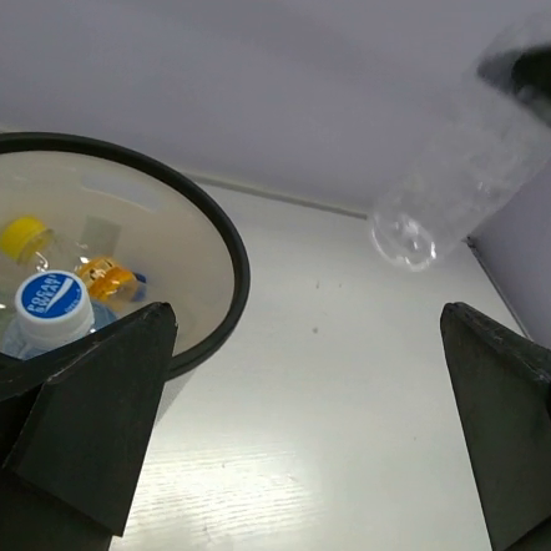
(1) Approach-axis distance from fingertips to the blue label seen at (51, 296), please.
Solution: 4.4 cm
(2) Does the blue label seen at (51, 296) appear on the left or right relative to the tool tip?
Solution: Left
